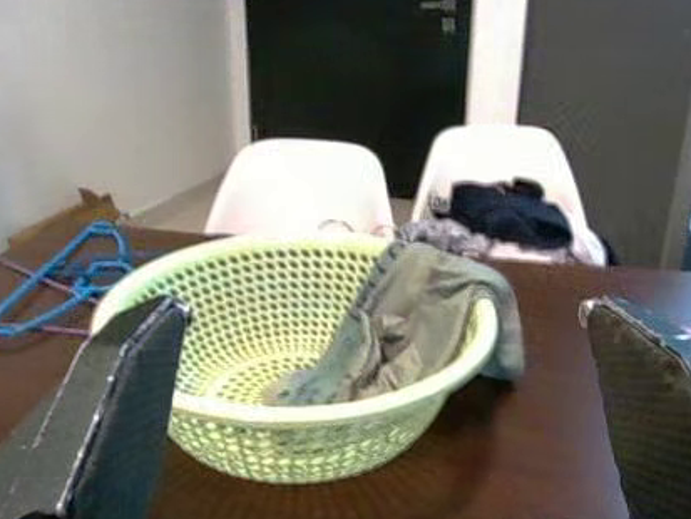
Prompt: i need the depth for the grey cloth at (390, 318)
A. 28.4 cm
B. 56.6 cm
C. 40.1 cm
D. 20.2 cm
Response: B. 56.6 cm

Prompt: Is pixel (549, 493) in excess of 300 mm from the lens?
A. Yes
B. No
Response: A. Yes

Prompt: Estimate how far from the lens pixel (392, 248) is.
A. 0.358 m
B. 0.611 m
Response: B. 0.611 m

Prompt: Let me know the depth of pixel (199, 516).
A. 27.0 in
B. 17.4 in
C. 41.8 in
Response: B. 17.4 in

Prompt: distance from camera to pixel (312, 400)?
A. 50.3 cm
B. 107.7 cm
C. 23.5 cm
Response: A. 50.3 cm

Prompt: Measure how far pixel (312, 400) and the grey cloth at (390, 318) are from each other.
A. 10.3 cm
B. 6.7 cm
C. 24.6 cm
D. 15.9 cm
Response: A. 10.3 cm

